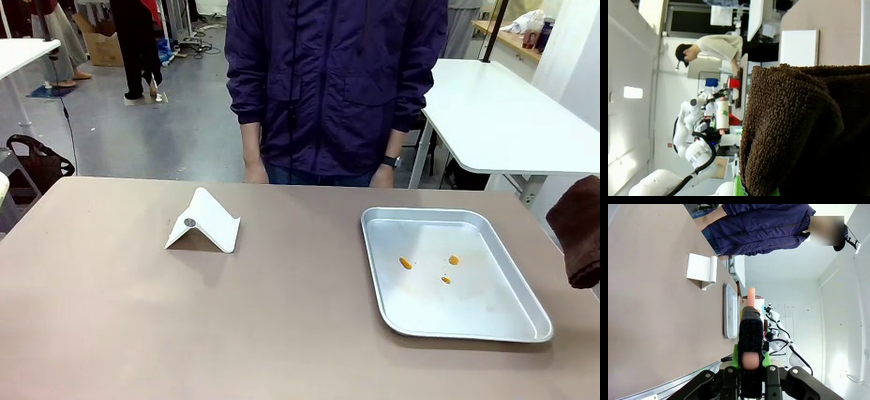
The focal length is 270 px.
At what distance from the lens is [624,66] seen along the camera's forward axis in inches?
164.34

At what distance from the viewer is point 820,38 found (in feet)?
2.433

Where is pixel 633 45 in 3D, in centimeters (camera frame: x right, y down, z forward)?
(-185.2, -94.0, 457.6)

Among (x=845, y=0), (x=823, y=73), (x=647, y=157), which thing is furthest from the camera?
(x=647, y=157)

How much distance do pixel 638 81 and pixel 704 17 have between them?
258.0cm

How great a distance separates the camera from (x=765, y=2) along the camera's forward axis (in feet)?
6.245

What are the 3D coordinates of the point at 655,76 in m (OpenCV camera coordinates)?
(-1.924, -0.510, 6.120)

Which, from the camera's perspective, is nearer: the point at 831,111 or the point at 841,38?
the point at 831,111

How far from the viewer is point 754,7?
2.119 metres

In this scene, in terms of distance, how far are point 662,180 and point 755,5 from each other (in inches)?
60.10

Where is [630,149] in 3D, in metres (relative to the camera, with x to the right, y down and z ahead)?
(-1.937, 0.892, 4.582)

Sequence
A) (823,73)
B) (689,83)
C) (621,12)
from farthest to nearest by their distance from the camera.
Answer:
(689,83), (621,12), (823,73)

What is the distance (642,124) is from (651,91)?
2.922 feet

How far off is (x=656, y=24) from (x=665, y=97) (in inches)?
66.76

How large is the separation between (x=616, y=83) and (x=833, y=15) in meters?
3.816

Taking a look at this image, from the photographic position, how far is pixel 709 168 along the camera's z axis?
51.09 inches

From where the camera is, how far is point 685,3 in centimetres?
653.2

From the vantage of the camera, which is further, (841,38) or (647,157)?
(647,157)

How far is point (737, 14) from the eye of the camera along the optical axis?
5.077 metres

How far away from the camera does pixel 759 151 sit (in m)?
0.120

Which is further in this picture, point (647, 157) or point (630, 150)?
point (647, 157)

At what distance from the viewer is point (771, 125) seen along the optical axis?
0.118m

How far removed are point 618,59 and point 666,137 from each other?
8.697 ft
